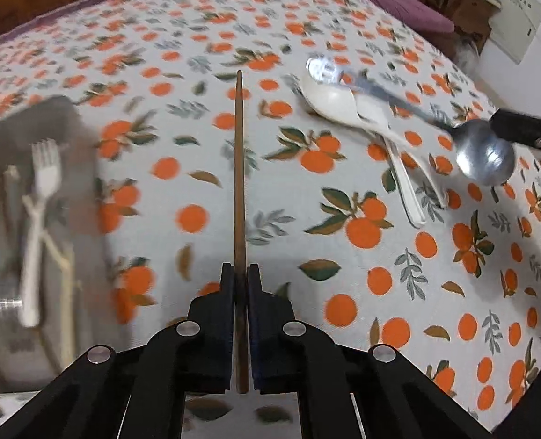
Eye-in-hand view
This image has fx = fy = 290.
Q1. Depth of the point at x=8, y=241 from the viewer? I need it in meters.
A1. Approximately 0.156 metres.

Q2. Depth reading at the point at x=413, y=308? I need it in meters.
A2. That's 0.174 metres.

Q3. Range to the point at x=20, y=283? I need it in meters.
A3. Looks like 0.144 metres.

Q4. Measure the point at x=269, y=114 to the point at x=222, y=315, straight line. I need it in meters.
A4. Roughly 0.200 metres.

Q5. Depth estimate for the point at x=269, y=114, please. I need it in meters.
A5. The depth is 0.244 metres.

Q6. Measured from the camera, is the point at x=222, y=315 farther than the point at x=115, y=279?
A6. No.

